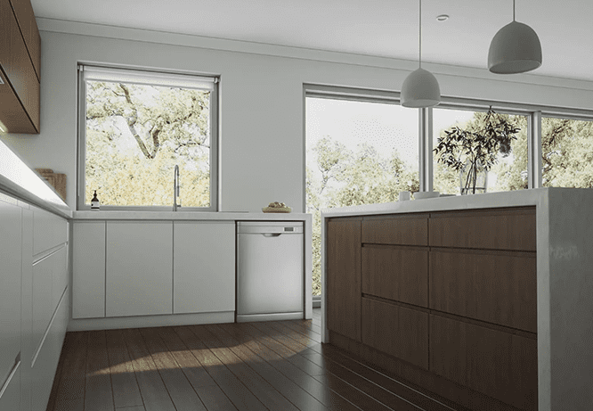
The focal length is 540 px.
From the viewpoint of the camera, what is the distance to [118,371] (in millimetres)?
2884

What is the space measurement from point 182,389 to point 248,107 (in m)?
3.21

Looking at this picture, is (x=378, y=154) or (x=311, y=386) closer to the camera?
(x=311, y=386)

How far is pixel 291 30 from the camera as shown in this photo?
4.91 meters

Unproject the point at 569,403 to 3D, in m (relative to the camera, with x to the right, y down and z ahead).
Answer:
(0.90, 0.65, 1.79)

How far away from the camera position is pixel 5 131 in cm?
435

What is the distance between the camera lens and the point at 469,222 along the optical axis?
222cm

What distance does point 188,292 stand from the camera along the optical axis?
14.4 ft

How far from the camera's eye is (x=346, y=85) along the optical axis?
18.4 ft

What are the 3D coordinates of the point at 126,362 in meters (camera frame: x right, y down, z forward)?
(-0.97, 0.90, 3.08)

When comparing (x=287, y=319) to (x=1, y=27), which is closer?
(x=1, y=27)

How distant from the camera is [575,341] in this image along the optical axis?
182 cm

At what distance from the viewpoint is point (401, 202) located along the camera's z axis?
2686mm

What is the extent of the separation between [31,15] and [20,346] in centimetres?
357

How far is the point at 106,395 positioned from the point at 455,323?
1596 millimetres

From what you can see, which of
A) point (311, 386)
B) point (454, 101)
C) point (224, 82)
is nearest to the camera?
point (311, 386)

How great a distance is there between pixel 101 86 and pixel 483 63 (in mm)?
3983

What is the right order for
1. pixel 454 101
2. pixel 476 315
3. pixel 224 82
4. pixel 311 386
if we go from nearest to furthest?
pixel 476 315 → pixel 311 386 → pixel 224 82 → pixel 454 101

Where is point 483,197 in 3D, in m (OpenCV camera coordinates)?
(0.73, -0.03, 2.12)

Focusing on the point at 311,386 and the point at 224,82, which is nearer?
the point at 311,386

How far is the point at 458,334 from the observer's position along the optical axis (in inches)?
89.3

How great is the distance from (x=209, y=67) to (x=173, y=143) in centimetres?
79

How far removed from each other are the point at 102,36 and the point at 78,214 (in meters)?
1.67
